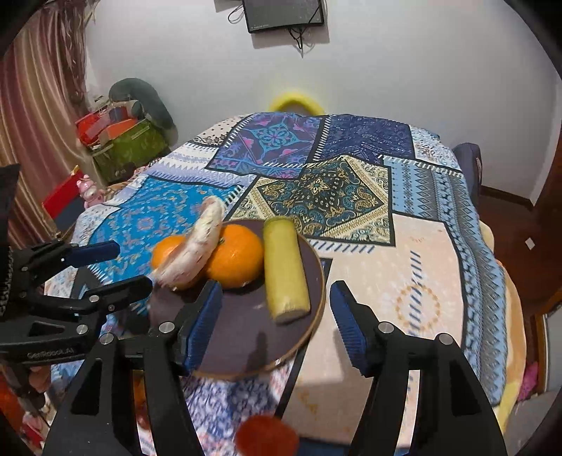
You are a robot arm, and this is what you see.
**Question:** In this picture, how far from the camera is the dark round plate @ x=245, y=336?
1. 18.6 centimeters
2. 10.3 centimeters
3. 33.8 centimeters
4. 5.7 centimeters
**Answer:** 1

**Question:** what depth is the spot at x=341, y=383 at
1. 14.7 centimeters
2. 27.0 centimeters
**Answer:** 1

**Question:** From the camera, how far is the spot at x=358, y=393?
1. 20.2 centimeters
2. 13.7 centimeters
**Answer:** 2

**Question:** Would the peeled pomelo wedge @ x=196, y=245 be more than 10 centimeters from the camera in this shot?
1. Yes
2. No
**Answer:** 1

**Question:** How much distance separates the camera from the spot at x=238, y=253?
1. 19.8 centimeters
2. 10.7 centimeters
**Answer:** 1

